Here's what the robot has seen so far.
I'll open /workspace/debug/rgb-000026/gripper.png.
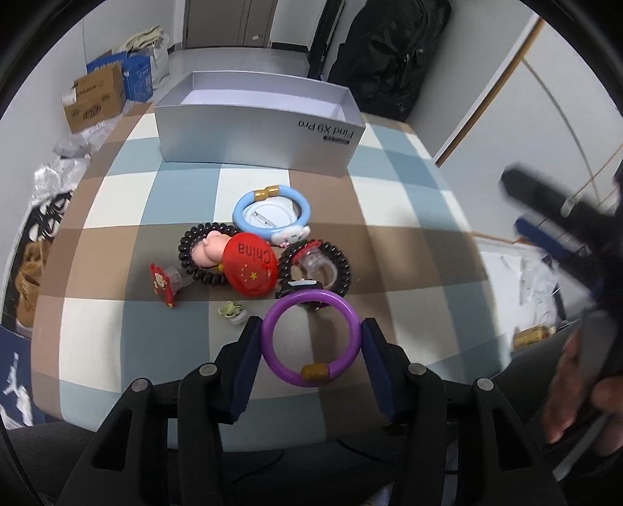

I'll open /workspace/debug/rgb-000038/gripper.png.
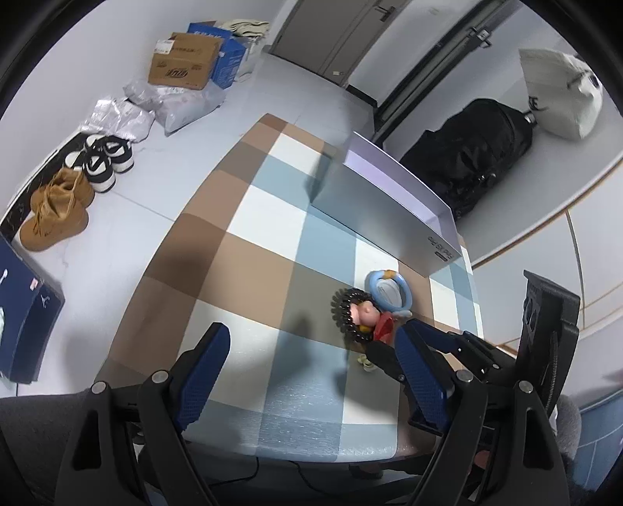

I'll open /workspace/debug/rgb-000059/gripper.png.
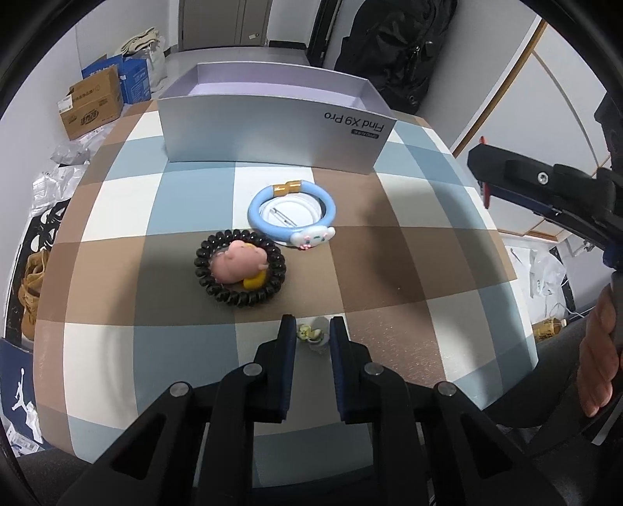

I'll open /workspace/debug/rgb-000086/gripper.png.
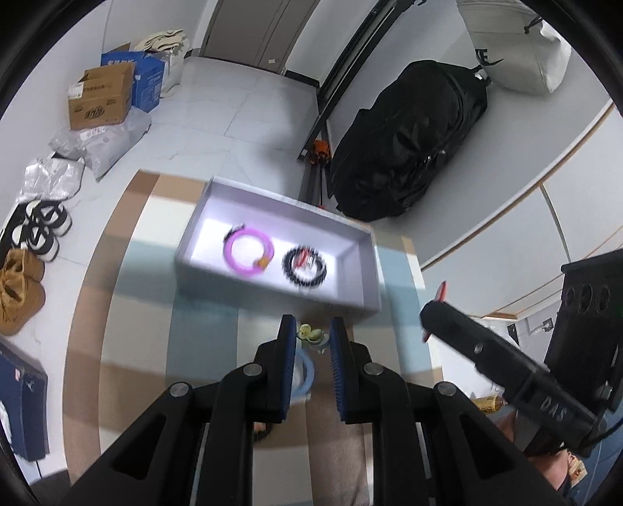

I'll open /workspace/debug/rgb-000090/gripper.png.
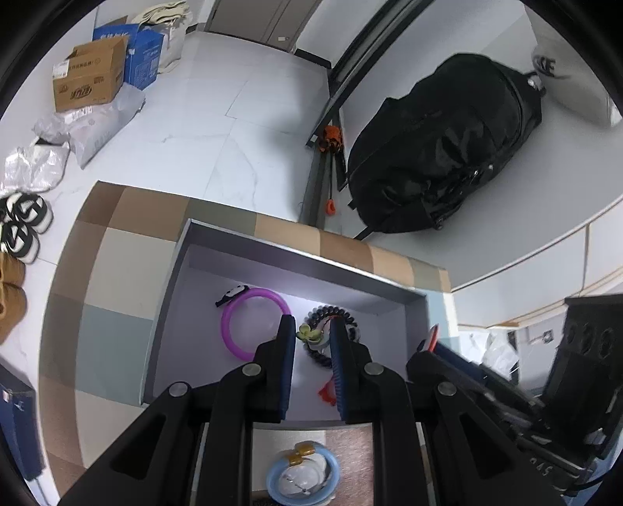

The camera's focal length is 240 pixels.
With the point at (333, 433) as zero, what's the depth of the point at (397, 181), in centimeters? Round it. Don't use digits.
twenty-three centimetres
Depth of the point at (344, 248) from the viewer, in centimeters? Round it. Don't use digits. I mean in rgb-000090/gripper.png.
twenty-four centimetres
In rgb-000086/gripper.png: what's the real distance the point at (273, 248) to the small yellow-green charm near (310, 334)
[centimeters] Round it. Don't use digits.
fifteen centimetres
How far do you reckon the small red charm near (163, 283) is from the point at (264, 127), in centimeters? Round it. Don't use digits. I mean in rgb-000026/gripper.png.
fourteen centimetres
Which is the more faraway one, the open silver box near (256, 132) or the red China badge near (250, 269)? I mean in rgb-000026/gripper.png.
the open silver box
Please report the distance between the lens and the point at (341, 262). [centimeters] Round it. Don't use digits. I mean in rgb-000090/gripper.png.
twenty-three centimetres
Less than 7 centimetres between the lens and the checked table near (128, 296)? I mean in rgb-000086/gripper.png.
nope
